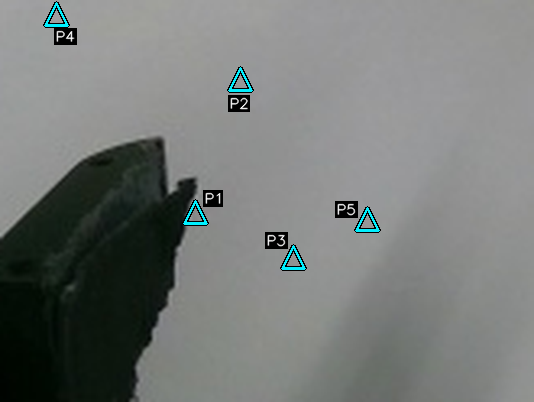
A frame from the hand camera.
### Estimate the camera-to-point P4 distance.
The camera sees point P4 at a depth of 227 millimeters.

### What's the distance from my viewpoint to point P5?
Relative to the camera, point P5 sits at a depth of 195 millimeters.

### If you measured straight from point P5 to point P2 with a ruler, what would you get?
Point P5 and point P2 sit about 59 millimeters from each other.

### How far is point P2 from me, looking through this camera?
The distance between the lens and point P2 is 217 millimeters.

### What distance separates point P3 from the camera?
Point P3 has a depth from the camera of 190 millimeters.

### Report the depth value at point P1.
In camera coordinates, point P1 has a depth of 196 millimeters.

